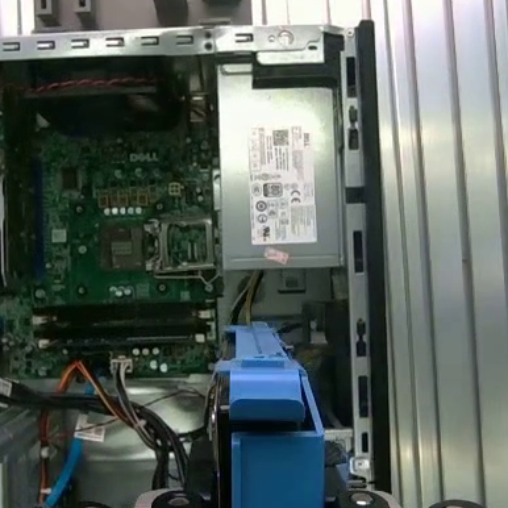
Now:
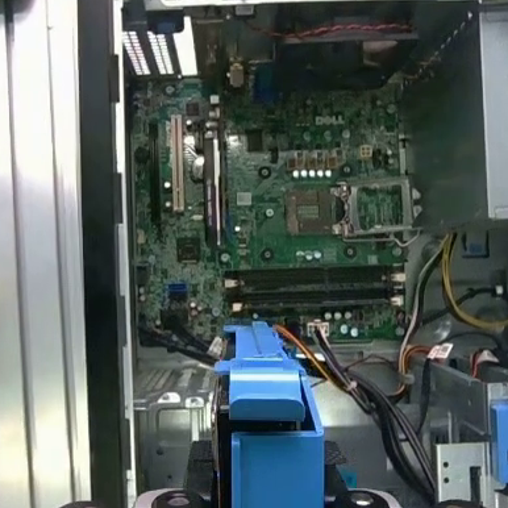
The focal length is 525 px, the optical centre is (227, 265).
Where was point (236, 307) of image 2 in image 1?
[41, 344]
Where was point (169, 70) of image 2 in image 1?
out of view
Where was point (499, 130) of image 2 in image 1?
[234, 182]
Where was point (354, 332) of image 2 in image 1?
[164, 367]
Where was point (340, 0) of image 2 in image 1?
[67, 57]
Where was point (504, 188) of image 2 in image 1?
[239, 239]
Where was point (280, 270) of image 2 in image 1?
[94, 306]
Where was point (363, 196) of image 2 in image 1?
[177, 233]
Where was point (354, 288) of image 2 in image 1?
[167, 324]
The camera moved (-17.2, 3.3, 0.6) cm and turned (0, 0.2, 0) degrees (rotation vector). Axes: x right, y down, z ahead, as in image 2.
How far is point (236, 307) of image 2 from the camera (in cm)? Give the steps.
Same point in image 1: (41, 344)
Lens distortion: small
With the camera's turn undone = (41, 344) rotated by (0, -0.2, 0) degrees = (39, 344)
Disparity in x = 39 − 236 = -197 px
Pixels from centre = 39 − 227 = -188 px
Depth = (focal length × move right − pixels from centre × move ahead) ÷ disparity = (525 × (-17.2) − (-188) × 0.6) ÷ (-197) = (-9030 − (-112.8)) ÷ (-197) = -8917.2 ÷ (-197) = 45.3 cm
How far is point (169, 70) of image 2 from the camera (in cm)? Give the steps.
Same point in image 1: out of view, so can't triangulate
Depth by eye ≈ 45.8 cm
